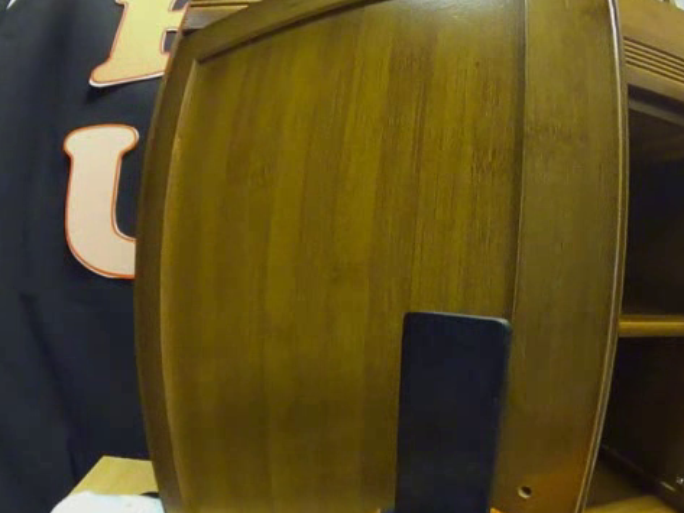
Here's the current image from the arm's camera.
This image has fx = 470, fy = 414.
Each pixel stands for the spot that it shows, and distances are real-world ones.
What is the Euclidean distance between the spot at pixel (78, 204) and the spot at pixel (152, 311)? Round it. Estimated: 60 centimeters.
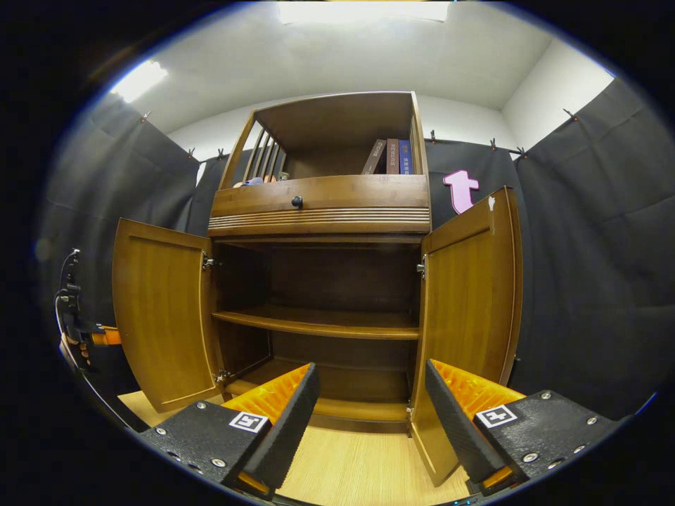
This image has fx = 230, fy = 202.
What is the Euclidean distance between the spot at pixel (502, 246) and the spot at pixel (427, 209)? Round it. Estimated: 31 centimeters.
